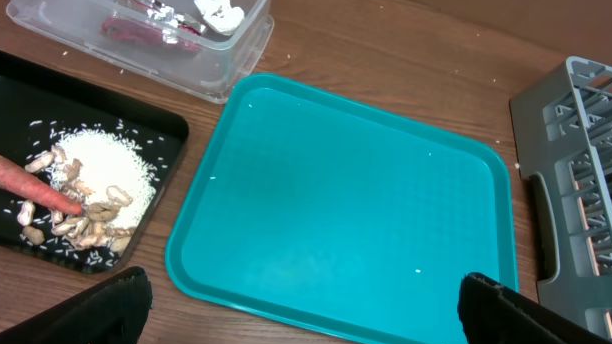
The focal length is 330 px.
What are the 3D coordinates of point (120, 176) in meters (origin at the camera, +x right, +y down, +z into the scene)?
(-0.208, 0.005, 0.362)

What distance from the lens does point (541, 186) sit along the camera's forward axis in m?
0.455

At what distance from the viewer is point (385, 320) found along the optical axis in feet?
1.185

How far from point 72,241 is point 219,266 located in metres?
0.149

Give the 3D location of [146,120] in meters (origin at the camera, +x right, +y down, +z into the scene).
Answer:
(-0.191, -0.062, 0.386)

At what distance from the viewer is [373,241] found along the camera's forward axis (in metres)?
0.397

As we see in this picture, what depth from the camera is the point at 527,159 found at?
1.613 feet

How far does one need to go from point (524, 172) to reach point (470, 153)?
89 millimetres

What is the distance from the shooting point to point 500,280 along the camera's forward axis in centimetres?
41.0

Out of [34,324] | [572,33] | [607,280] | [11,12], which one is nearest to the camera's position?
[34,324]

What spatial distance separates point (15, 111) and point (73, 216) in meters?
0.154

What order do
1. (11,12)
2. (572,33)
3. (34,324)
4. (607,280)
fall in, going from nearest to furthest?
1. (34,324)
2. (607,280)
3. (11,12)
4. (572,33)

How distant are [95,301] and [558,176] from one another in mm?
532

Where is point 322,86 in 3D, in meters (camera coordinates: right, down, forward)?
(0.025, -0.128, 0.487)

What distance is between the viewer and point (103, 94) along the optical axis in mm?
371

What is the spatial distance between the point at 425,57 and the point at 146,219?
1.651 ft

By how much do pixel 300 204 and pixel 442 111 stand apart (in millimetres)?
289

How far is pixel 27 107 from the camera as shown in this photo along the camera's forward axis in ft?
1.227

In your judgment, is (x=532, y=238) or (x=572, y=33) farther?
(x=572, y=33)

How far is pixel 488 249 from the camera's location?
0.426m

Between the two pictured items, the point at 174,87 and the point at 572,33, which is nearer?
the point at 174,87

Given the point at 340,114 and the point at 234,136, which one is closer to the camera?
the point at 234,136

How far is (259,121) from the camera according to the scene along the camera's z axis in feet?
1.423
